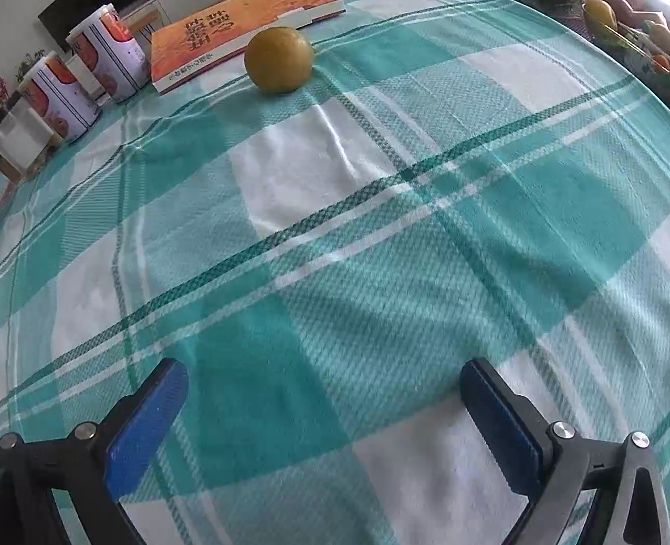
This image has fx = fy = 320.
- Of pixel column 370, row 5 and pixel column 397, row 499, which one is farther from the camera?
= pixel column 370, row 5
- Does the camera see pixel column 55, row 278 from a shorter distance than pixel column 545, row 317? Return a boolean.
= false
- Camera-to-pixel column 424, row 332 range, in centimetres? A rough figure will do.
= 12
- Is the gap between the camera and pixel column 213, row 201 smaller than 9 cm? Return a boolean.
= false
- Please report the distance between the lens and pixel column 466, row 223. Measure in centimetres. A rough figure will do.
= 13
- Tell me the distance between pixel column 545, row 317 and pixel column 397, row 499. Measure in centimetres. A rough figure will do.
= 9
